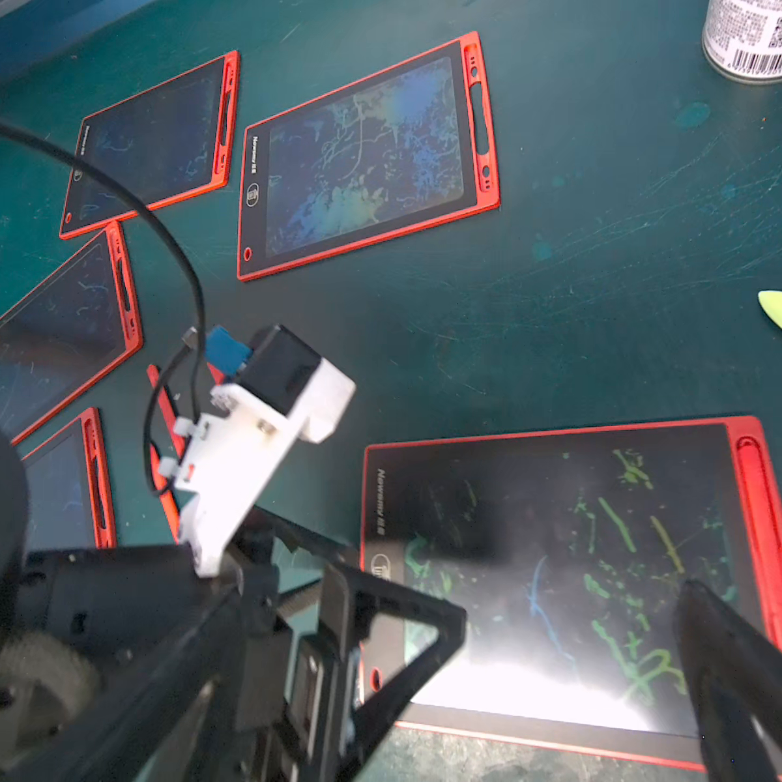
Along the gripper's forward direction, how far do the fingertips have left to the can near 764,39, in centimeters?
Roughly 22.5 cm.
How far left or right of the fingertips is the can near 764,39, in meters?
That's 0.168 m to the right.
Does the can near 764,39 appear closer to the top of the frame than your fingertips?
Yes.
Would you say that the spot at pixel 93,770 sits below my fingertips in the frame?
Yes.
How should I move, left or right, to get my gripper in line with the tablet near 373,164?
Left, no doubt.
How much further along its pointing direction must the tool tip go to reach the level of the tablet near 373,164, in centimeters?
31.2 cm forward.
